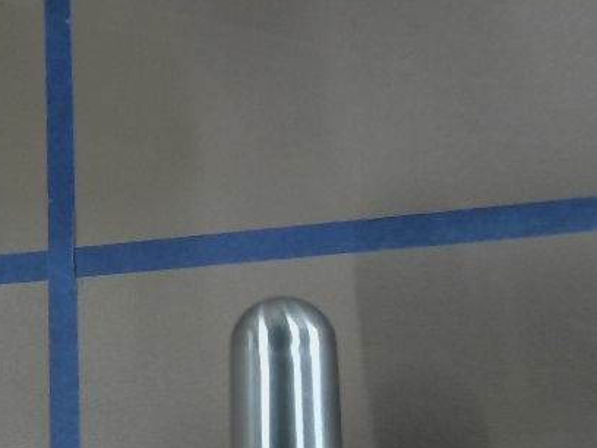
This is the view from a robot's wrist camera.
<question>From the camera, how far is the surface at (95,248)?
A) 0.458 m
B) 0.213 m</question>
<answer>B</answer>
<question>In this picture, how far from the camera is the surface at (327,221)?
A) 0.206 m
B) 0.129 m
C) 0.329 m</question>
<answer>A</answer>
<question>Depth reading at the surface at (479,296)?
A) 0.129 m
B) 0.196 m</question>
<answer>B</answer>
